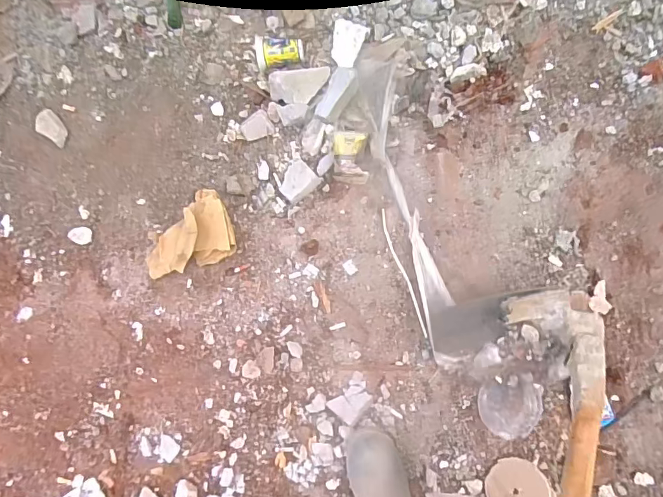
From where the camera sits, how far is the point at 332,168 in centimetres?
91.8

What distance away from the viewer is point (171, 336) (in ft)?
2.988

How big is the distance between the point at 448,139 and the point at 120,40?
74.3 cm

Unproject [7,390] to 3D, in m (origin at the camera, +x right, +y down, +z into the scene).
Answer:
(-0.667, 0.292, 0.956)

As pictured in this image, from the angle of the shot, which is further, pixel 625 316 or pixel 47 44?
pixel 47 44

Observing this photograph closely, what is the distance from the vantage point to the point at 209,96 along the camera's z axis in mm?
977

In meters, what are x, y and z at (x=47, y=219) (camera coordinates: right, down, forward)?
(-0.623, -0.065, 1.017)

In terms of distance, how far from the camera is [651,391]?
818mm

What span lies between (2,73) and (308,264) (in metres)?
0.826

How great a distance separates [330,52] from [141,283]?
610 millimetres

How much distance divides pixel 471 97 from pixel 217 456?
84.8 cm

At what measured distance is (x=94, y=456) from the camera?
0.927 m

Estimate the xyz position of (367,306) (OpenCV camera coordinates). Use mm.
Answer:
(69, 110, 872)

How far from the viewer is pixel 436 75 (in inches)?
36.04

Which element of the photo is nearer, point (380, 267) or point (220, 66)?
point (380, 267)

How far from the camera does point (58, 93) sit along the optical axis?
102.7 cm

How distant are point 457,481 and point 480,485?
0.040 m

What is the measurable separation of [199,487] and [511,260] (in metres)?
0.734

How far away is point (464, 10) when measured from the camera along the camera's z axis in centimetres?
88.6

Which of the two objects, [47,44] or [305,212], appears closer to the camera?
[305,212]

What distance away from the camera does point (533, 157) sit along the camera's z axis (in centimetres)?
84.6
